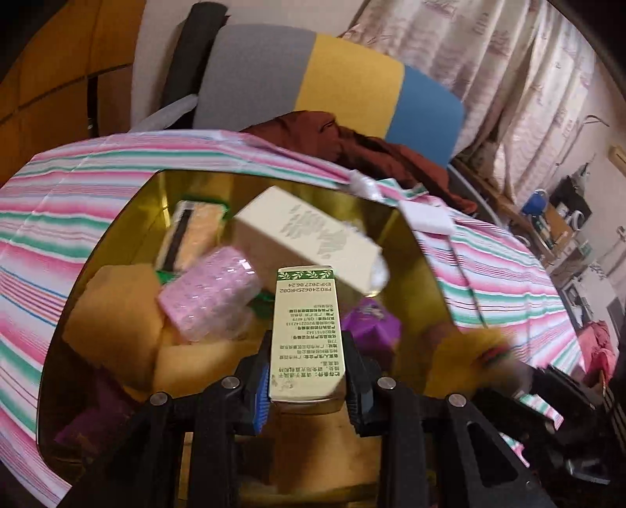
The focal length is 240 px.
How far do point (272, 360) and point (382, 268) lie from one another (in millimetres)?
152

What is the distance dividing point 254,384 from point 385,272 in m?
0.169

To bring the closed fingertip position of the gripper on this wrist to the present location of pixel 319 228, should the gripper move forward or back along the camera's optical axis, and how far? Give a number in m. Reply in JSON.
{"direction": "forward", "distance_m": 0.032}

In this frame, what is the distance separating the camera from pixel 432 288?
19.4 cm

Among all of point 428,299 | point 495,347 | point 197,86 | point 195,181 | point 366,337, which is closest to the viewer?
point 495,347

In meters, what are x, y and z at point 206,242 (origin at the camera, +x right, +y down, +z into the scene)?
(-0.090, -0.028, 0.200)

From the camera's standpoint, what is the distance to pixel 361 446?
103mm

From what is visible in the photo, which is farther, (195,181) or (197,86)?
(197,86)

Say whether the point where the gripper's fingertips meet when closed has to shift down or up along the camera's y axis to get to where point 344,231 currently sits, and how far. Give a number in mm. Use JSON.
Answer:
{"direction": "up", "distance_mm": 66}

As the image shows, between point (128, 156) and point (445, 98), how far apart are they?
1.188 metres

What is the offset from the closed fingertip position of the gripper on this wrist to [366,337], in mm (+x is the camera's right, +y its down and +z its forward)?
(45, 13, 43)

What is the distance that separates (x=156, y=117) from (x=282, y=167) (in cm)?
47.3

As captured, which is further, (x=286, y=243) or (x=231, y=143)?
(x=231, y=143)

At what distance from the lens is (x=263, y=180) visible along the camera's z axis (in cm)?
23.1

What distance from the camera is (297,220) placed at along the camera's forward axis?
0.160 meters

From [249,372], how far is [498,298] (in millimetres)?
425

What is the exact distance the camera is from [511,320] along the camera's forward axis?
11.75 inches

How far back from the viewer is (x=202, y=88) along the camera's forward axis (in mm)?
641

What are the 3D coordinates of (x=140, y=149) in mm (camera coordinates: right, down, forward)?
(-296, -222, 308)

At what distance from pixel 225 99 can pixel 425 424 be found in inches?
39.38

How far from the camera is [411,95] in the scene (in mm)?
719

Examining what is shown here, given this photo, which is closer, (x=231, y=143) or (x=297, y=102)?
(x=231, y=143)

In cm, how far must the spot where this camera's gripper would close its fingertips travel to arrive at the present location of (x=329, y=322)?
3.0

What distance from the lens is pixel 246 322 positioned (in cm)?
16.5

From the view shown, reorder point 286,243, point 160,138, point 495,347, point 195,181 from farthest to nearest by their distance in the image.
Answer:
point 160,138
point 195,181
point 286,243
point 495,347

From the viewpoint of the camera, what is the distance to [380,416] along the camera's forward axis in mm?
67

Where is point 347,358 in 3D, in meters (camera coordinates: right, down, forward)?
(0.017, 0.035, 0.096)
